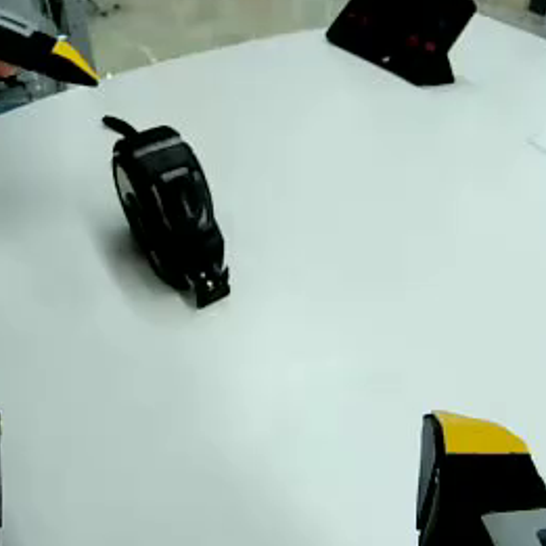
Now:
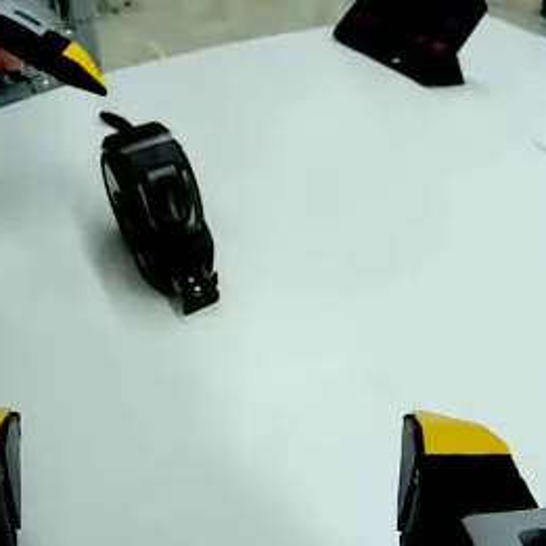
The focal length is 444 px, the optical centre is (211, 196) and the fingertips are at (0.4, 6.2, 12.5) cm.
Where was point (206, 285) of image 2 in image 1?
[217, 280]
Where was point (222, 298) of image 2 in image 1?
[232, 294]
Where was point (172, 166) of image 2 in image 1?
[184, 167]
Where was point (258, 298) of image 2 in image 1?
[264, 297]
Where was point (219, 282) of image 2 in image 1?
[229, 276]
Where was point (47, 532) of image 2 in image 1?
[38, 531]
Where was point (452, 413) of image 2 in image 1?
[471, 413]
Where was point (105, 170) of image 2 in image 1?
[117, 172]
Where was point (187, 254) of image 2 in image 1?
[200, 251]
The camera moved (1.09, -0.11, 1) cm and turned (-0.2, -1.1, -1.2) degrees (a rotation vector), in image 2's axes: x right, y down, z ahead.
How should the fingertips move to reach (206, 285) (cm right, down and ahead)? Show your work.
Match in image 1: (217, 280)
Lens distortion: small
Without the rotation = (217, 280) rotated by (0.2, 1.1, 1.2) degrees = (224, 279)
Parallax in x = 224 − 206 = 18 px
Pixels from centre = 224 − 211 = 13 px
Depth = (focal length × move right − pixels from centre × move ahead) / parallax = (444 × 1.09 − 13 × 1) / 18 = (483.96 − 13) / 18 = 470.96 / 18 = 26.2 cm
Right of the camera = (x − centre x) × depth / focal length = (206 − 211) × 26.2 / 444 = -0.3 cm
Down from the camera = (y − centre y) × depth / focal length = (285 − 196) × 26.2 / 444 = 5.3 cm
Offset = (right, down, depth) − fingertips = (-0.3, 5.3, 26.2) − (0.4, 6.2, 12.5) = (-0.7, -0.9, 13.7) cm
Would the fingertips close on that exact spot? no
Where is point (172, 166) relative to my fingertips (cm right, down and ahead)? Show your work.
Match in image 1: (184, 167)
Lens distortion: small
Without the rotation = (184, 167) rotated by (0.2, 1.1, 1.2) degrees = (193, 165)
Parallax in x = 193 − 172 = 21 px
Pixels from centre = 193 − 211 = -18 px
Depth = (focal length × move right − pixels from centre × move ahead) / parallax = (444 × 1.09 − (-18) × 1) / 21 = (483.96 − (-18)) / 21 = 501.96 / 21 = 23.9 cm
Right of the camera = (x − centre x) × depth / focal length = (172 − 211) × 23.9 / 444 = -2.1 cm
Down from the camera = (y − centre y) × depth / focal length = (166 − 196) × 23.9 / 444 = -1.6 cm
Offset = (right, down, depth) − fingertips = (-2.1, -1.6, 23.9) − (0.4, 6.2, 12.5) = (-2.5, -7.8, 11.4) cm
Would the fingertips close on that exact spot? no
